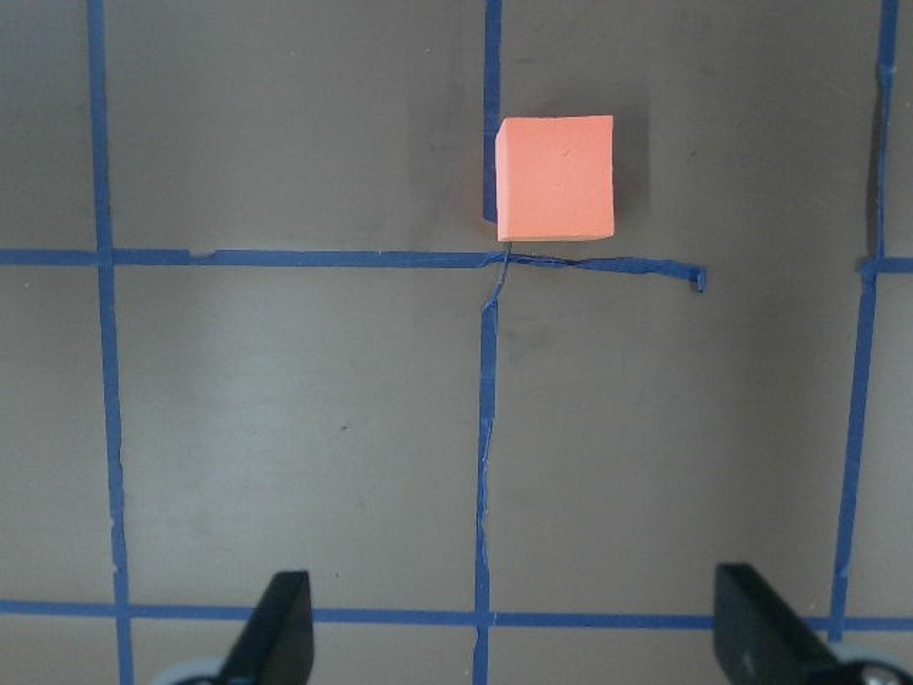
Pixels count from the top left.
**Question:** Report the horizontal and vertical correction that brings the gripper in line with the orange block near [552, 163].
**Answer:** 35 mm to the right, 133 mm up

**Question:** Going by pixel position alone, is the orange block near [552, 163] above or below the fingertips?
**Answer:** Above

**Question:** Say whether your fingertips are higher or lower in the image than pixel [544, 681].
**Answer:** Higher

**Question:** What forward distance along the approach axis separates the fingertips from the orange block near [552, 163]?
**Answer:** About 205 mm

